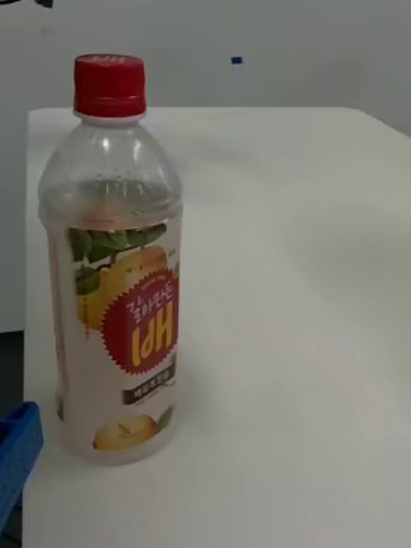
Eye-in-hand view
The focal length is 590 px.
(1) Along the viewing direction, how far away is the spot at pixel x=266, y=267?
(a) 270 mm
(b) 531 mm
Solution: (b) 531 mm
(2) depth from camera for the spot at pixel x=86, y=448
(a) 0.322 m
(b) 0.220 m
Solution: (a) 0.322 m
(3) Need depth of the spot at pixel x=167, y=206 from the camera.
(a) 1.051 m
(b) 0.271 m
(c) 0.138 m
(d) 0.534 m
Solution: (b) 0.271 m
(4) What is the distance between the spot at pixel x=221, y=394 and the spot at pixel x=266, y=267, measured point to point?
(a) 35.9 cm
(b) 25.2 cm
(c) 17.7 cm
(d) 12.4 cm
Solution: (c) 17.7 cm
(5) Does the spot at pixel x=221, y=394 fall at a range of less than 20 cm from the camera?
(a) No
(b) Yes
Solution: (a) No
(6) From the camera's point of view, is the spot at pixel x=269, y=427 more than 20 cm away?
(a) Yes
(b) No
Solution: (a) Yes
